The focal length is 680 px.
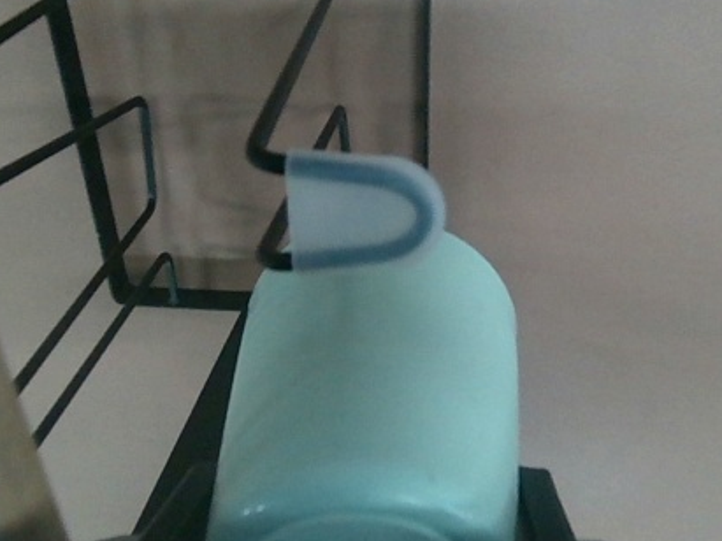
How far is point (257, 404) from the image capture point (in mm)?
136

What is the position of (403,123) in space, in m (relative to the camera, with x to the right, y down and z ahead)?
(0.016, -0.054, 0.249)

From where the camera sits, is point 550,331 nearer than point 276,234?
No

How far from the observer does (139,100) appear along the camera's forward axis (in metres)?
0.252

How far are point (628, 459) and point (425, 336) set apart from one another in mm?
228

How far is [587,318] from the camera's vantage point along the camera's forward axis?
282 mm

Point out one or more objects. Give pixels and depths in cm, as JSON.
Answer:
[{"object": "small pale green tapered cup", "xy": [362, 441], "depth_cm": 12.0}]

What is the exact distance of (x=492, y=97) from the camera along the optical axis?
0.240 m

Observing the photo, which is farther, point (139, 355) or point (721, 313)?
point (139, 355)

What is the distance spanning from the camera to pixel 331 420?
0.124 meters

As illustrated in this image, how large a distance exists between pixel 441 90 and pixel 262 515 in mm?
169

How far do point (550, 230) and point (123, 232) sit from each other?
0.173m

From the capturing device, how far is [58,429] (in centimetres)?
34.8

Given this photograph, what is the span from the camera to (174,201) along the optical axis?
277 millimetres

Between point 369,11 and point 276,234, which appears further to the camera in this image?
point 369,11

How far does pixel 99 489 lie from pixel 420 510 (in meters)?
0.301

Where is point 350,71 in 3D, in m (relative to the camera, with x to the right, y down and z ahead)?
(-0.003, -0.071, 0.241)

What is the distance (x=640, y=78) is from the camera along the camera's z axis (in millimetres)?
230
